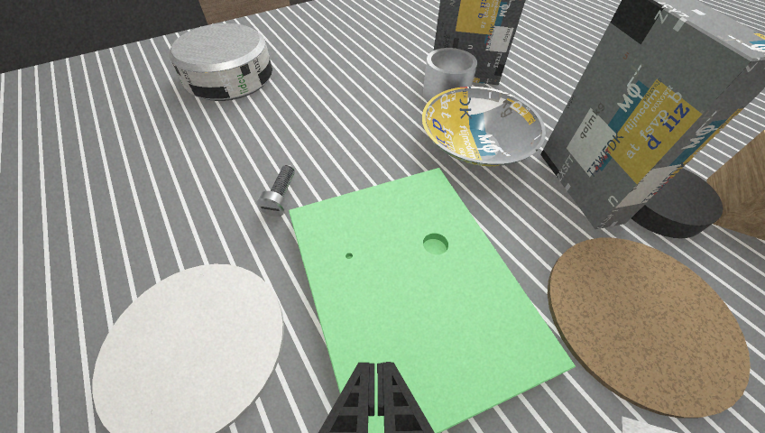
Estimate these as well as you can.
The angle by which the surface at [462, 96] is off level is 50°.
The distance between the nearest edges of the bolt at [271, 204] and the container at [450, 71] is 145 millimeters.
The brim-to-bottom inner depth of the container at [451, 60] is 28 millimeters.
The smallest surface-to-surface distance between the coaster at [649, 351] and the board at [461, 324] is 9 millimeters.
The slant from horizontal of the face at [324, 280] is 0°.
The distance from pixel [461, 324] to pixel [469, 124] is 178 millimeters.
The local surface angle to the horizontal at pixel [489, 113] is 39°.
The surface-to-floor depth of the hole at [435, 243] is 7 millimeters.
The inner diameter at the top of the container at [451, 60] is 36 millimeters.
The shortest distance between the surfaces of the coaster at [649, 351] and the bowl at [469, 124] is 66 millimeters.
